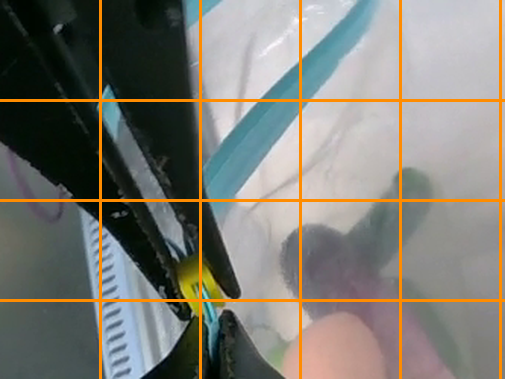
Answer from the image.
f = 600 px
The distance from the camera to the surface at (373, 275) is 43 cm.
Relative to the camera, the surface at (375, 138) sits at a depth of 47 cm.
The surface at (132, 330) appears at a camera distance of 50 cm.
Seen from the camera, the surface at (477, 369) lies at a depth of 37 cm.
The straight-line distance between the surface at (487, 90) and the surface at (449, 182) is 7 cm.
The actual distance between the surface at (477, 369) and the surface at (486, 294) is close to 5 cm.
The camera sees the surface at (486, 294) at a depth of 39 cm.
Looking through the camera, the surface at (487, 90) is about 44 cm away.
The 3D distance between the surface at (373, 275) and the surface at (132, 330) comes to 21 cm.
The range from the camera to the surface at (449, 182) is 43 cm.
